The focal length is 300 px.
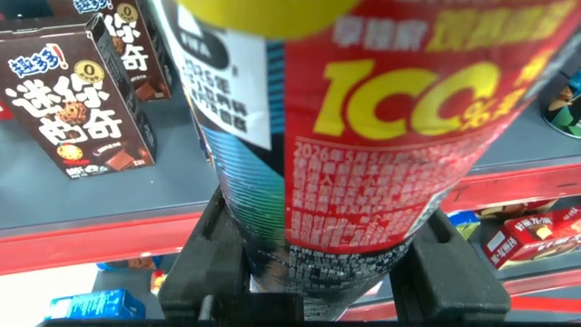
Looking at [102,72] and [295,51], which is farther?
[102,72]

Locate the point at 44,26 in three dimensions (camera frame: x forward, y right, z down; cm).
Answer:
(22.4, -18.4, -10.6)

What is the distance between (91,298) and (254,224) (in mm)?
620

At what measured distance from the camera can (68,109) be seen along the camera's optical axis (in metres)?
0.26

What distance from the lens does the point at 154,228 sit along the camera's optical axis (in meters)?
0.29

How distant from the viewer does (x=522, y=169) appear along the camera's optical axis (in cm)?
33.0

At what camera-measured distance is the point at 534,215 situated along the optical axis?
631 mm

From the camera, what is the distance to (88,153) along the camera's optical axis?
0.972 feet

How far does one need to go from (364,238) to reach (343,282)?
0.072 feet

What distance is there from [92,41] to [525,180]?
0.44 metres

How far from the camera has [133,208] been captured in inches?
11.52

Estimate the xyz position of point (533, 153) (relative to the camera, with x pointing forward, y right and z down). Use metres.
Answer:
(0.343, 0.279, -0.017)

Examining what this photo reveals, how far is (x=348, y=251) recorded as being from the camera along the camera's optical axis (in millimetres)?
64

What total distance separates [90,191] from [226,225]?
29.1 cm

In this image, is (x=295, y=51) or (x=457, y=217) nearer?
(x=295, y=51)

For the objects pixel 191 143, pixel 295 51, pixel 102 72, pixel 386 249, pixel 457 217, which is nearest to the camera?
pixel 295 51

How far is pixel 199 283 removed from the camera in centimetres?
7.0

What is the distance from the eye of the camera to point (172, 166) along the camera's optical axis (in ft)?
1.08

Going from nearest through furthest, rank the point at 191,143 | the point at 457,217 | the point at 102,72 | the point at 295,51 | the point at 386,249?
the point at 295,51
the point at 386,249
the point at 102,72
the point at 191,143
the point at 457,217

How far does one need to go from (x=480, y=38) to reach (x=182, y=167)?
12.88 inches

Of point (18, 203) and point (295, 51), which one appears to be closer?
point (295, 51)

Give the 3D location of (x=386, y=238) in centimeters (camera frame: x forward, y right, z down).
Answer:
(6.1, 2.0, 1.4)
